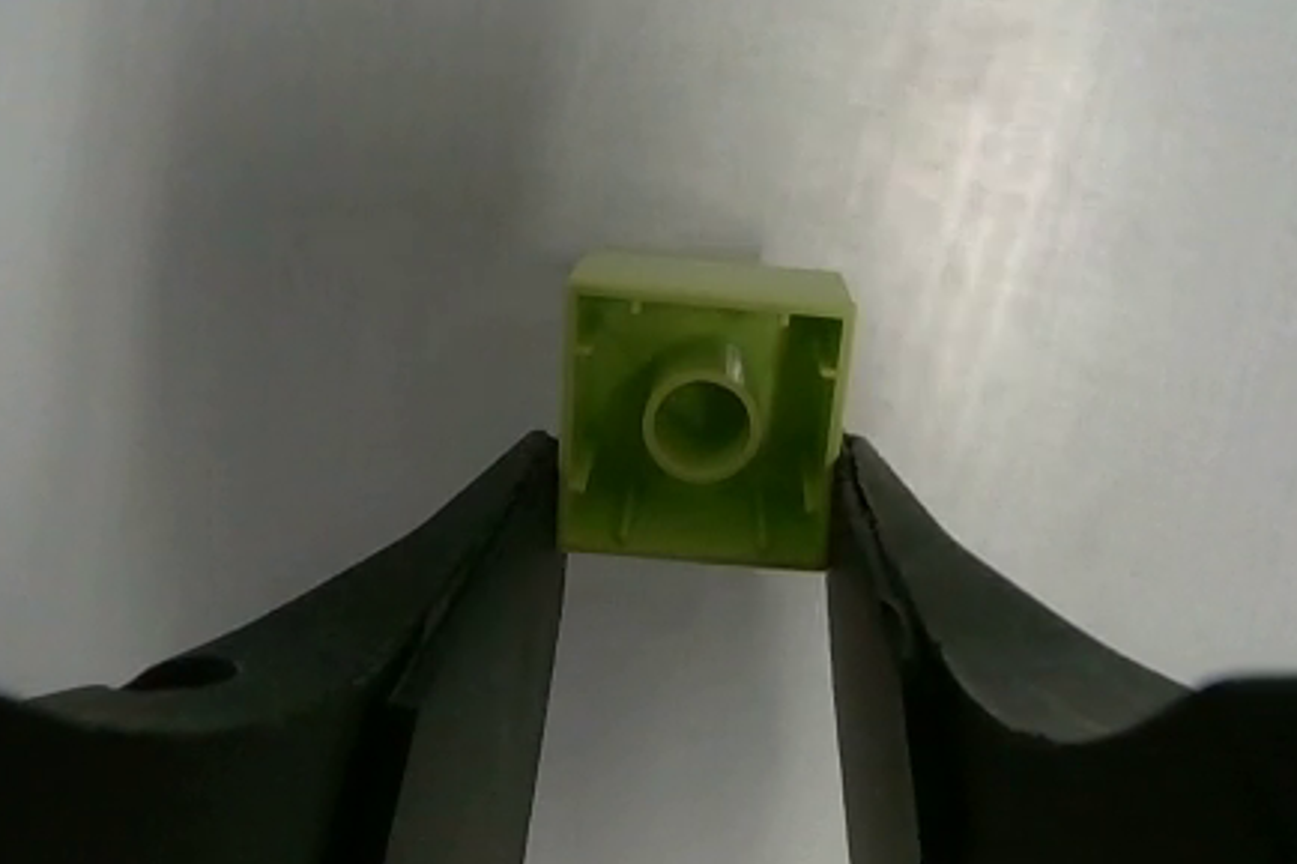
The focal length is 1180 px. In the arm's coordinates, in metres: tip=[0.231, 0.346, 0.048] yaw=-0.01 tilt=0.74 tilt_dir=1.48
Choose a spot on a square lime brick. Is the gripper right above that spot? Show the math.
Square lime brick: at (703, 402)
Where the gripper would land: (698, 461)
Error right in the image: about 0.000 m
Error up in the image: about 0.010 m
Image right, in the arm's axes = (cos(yaw), sin(yaw)) = (cos(-0.01), sin(-0.01)) = (1.000, -0.010)
Image up, in the arm's axes = (-sin(yaw), cos(yaw)) = (0.010, 1.000)
Move = error right * image right + error up * image up = 0.000 * (1.000, -0.010) + 0.010 * (0.010, 1.000) = (0.000, 0.010) m
Target = tip + move = (0.231, 0.346) + (0.000, 0.010) = (0.231, 0.356) m
Length of the move = sqrt(0.000^2 + 0.010^2) = 0.010 m
Lined up (within 0.02 m)? 0.010 < 0.02, so yes
